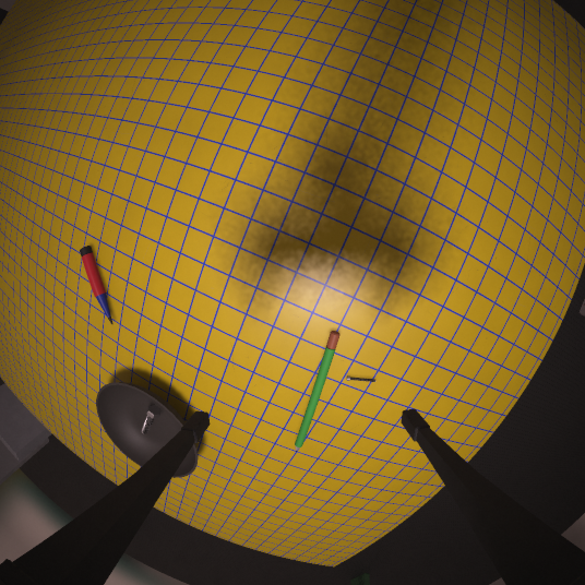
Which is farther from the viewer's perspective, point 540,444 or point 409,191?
point 540,444

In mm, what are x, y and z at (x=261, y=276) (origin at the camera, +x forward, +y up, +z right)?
(233, 13, -27)

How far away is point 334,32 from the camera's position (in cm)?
17.2

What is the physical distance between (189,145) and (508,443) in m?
1.715

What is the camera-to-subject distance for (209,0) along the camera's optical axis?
6.67 inches

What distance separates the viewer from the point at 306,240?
0.727ft

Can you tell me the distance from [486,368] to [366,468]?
178mm

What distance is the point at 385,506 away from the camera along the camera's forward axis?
287 millimetres

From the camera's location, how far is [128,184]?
22.8 cm

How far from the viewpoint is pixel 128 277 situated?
0.250 m

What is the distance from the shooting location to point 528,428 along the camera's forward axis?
938 mm

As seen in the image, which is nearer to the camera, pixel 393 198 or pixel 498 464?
pixel 393 198

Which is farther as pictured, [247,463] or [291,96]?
[247,463]

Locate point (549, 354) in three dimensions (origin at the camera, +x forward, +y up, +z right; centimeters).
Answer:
(84.5, -29.3, 118.0)

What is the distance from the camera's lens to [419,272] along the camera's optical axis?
21.6 cm

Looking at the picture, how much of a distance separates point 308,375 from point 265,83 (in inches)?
10.71

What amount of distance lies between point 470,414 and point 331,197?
0.274 meters

